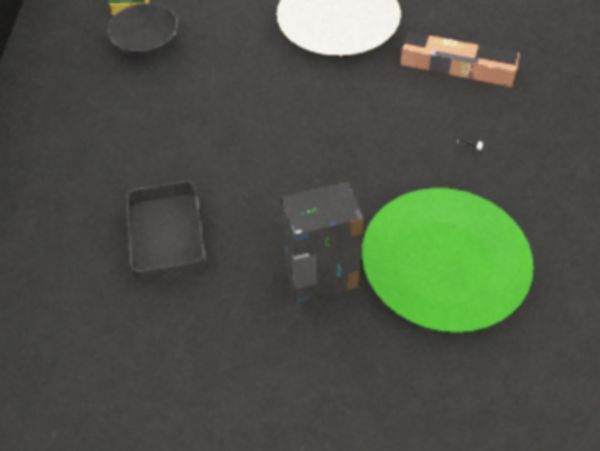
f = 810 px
* **the bowl @ (142, 28) depth from viewpoint:** 143.0 cm.
* **the point at (145, 249) camera depth:** 116.4 cm.
* **distance camera to the point at (291, 35):** 138.9 cm.
* **the box @ (323, 241) depth from viewpoint:** 100.6 cm.
* **the point at (346, 244) camera range:** 102.7 cm.
* **distance camera to the plate @ (447, 259):** 114.6 cm.
* **distance camera to the point at (390, 306):** 108.6 cm.
* **depth at the point at (163, 237):** 117.5 cm.
